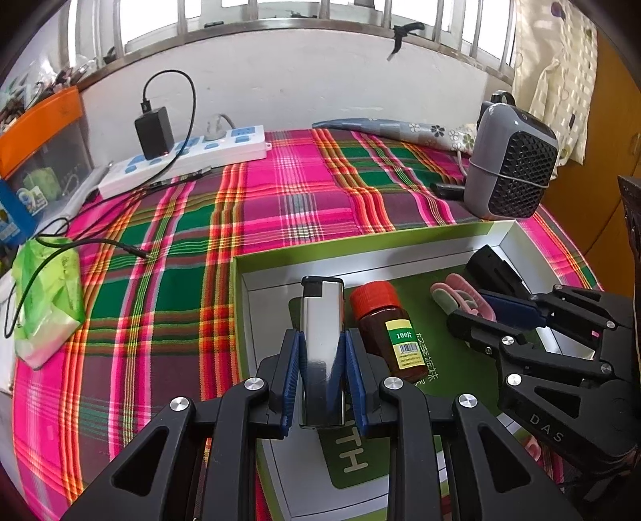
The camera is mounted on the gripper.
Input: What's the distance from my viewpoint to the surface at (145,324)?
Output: Approximately 138 millimeters
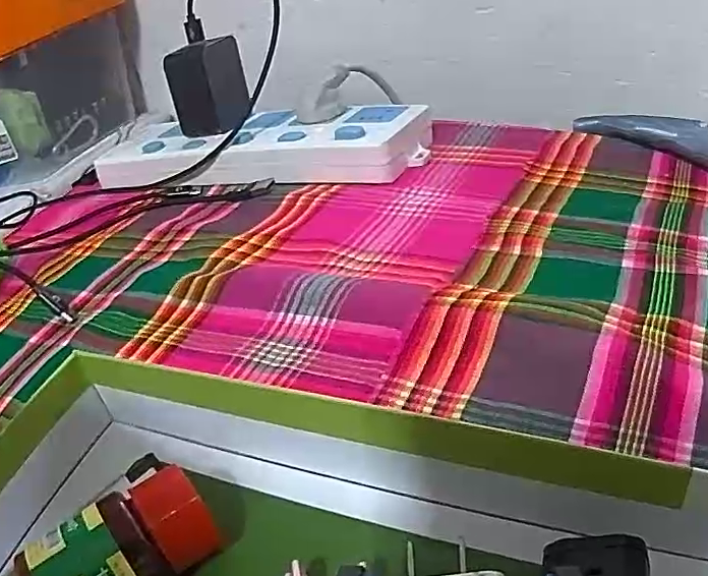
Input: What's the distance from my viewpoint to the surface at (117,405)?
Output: Approximately 219 millimeters
